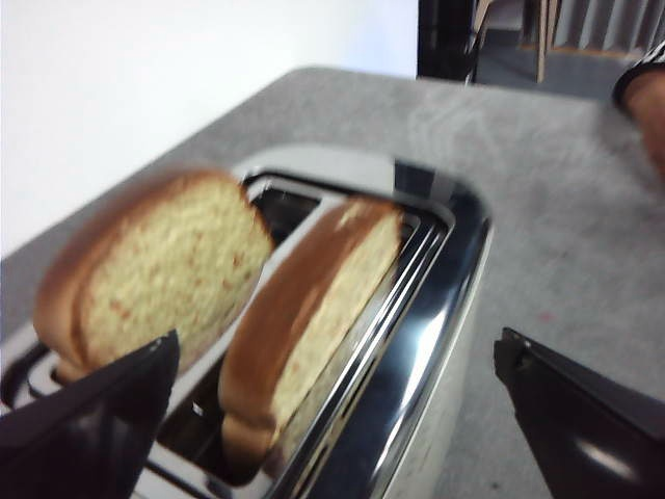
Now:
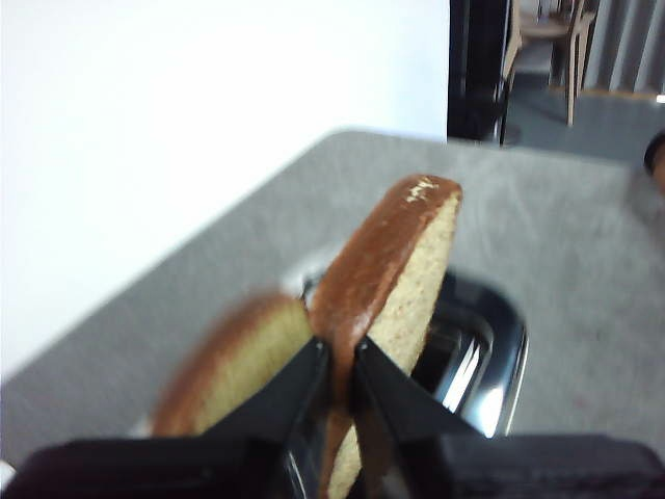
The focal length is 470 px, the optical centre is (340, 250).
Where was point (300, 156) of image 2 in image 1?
[261, 92]
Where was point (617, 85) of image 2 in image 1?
[586, 44]
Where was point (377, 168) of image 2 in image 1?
[342, 104]
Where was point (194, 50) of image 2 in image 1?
out of view
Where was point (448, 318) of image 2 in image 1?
[407, 203]
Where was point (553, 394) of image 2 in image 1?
[518, 313]
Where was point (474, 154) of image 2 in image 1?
[443, 91]
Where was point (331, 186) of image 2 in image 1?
[294, 121]
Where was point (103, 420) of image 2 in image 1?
hidden
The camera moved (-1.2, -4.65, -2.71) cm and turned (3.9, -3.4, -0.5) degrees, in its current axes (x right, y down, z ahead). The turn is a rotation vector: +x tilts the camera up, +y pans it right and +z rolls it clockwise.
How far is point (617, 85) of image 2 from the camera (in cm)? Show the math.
In image 1: (586, 44)
Lens distortion: small
Corrected for the turn = (586, 44) rotated by (-3.9, 3.4, 0.5) degrees = (617, 77)
Parallax in y = 77 − 85 = -8 px, too small to triangulate
Depth by eye ≈ 311.9 cm
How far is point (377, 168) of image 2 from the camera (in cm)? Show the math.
In image 1: (342, 104)
Lens distortion: small
Corrected for the turn = (342, 104) rotated by (-3.9, 3.4, 0.5) degrees = (371, 138)
Parallax in y = 138 − 168 = -30 px
Pixels from centre = 138 − 250 = -112 px
Depth = (focal length × move down − pixels from centre × move ahead) / parallax = (470 × (-4.65) − (-112) × (-2.71)) / (-30) = (-2185.5 − 303.52) / (-30) = -2489.02 / (-30) = 83.0 cm
